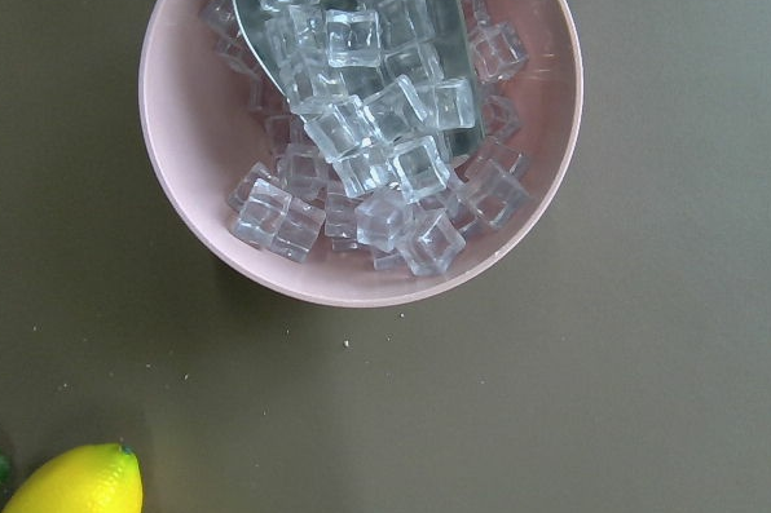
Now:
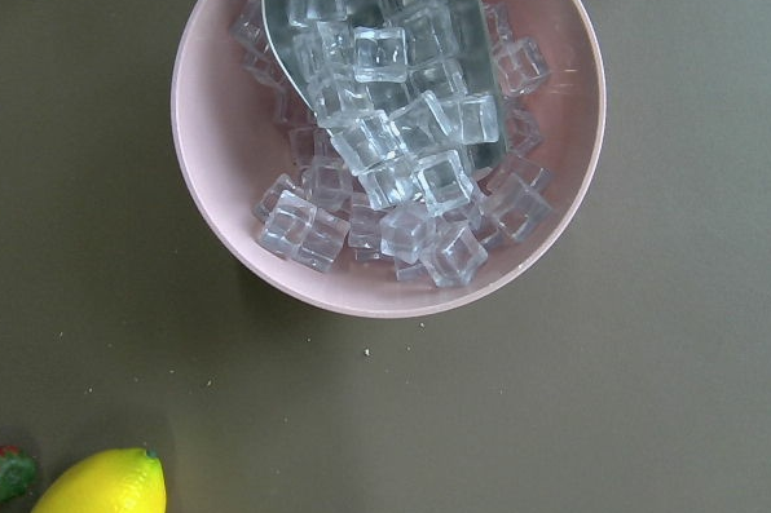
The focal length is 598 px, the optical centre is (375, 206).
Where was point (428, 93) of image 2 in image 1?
[403, 78]
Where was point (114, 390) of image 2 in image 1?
[89, 385]
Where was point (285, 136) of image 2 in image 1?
[260, 125]
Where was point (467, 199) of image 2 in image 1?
[443, 186]
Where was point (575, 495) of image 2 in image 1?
[557, 485]
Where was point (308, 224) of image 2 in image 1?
[282, 213]
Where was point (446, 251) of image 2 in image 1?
[423, 239]
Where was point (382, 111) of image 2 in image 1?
[356, 97]
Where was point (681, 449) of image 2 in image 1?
[663, 437]
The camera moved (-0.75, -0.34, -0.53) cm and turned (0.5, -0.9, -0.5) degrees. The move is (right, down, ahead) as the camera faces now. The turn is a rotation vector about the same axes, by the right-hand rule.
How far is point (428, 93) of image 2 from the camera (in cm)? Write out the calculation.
Match in image 1: (403, 78)
Lens distortion: small
With the camera's turn undone = (403, 78) rotated by (-0.5, 0.9, 0.5) degrees = (413, 84)
Parallax in x = 413 - 428 = -15 px
Pixels from centre = 413 - 375 = 38 px
Depth = (focal length · move right - pixels from centre · move ahead) / parallax = (598 · (-0.75) - 38 · (-0.53)) / (-15) = (-448.5 - (-20.14)) / (-15) = -428.36 / (-15) = 28.6 cm
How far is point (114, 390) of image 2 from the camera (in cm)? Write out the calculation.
Match in image 1: (89, 385)
Lens distortion: small
With the camera's turn undone = (89, 385) rotated by (-0.5, 0.9, 0.5) degrees = (98, 387)
Parallax in x = 98 - 114 = -16 px
Pixels from centre = 98 - 375 = -277 px
Depth = (focal length · move right - pixels from centre · move ahead) / parallax = (598 · (-0.75) - (-277) · (-0.53)) / (-16) = (-448.5 - 146.81) / (-16) = -595.31 / (-16) = 37.2 cm
